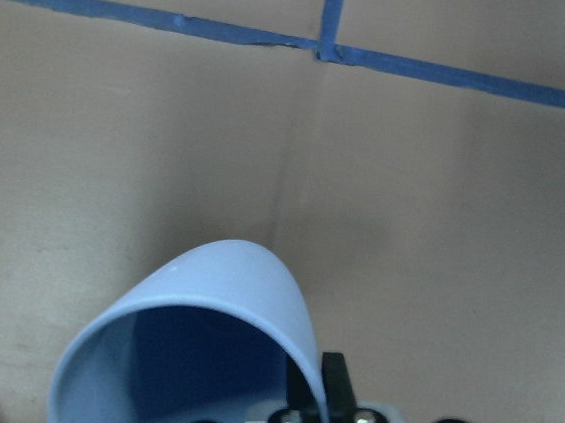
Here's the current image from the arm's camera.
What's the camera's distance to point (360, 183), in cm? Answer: 25.1 cm
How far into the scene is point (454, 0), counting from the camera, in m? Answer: 0.246 m
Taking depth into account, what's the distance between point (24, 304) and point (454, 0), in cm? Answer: 28.3 cm
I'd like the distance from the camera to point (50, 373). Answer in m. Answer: 0.251 m
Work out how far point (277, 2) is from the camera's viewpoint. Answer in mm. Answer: 243 mm
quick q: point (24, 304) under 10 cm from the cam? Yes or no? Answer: no
